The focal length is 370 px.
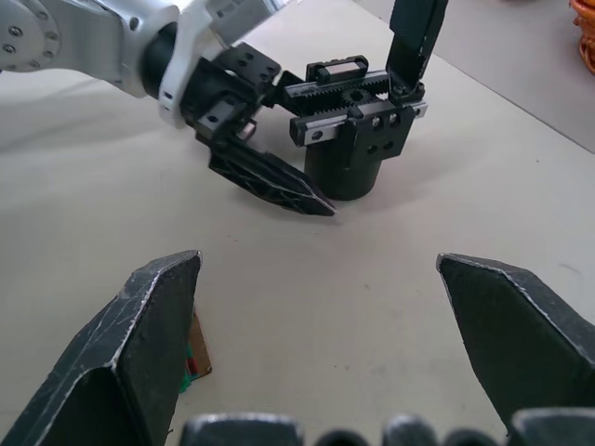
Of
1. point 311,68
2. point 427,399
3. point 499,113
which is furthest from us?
point 499,113

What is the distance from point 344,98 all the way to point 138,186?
0.133 m

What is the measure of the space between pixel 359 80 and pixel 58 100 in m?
0.223

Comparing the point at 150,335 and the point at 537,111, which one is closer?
the point at 150,335

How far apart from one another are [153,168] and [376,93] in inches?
5.69

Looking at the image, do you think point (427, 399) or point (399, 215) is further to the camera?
point (399, 215)

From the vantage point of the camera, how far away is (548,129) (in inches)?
11.42

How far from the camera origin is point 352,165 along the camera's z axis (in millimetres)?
200

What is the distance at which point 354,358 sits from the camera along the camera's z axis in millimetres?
166

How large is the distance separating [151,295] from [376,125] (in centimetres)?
15.3

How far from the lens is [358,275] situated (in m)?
0.193

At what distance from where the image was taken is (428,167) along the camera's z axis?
9.82 inches

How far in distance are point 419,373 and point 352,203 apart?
0.337 feet

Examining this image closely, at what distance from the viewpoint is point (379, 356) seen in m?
0.167

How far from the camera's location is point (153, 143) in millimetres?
246

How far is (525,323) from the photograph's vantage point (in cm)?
6.9

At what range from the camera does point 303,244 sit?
202 millimetres

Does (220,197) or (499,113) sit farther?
(499,113)

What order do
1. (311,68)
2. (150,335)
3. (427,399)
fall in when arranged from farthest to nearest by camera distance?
(311,68), (427,399), (150,335)

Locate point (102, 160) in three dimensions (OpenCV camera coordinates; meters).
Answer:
(-0.126, -0.038, 0.234)

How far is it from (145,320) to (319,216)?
0.157 metres

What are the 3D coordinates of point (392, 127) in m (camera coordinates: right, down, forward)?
(0.050, -0.049, 0.193)

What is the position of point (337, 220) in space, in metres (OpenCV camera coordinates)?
(0.023, 0.001, 0.215)
